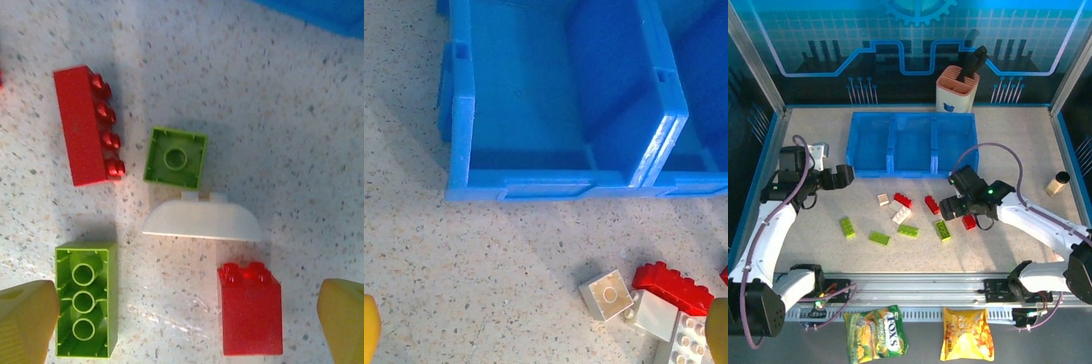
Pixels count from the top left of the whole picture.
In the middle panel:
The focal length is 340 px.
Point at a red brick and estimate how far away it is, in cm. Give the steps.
Position in the image: (671, 287)
Edge pixels: (667, 301), (681, 273)
Span in pixels = sqrt((681 - 667)^2 + (301 - 273)^2) = 31 px
Physical span ≈ 2.8 cm
Distance = focal length * physical span / span in pixels = 340 * 2.8 / 31 = 30.7 cm
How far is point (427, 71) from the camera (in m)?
0.31
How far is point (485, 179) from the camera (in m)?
0.24
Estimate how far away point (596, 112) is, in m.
0.32
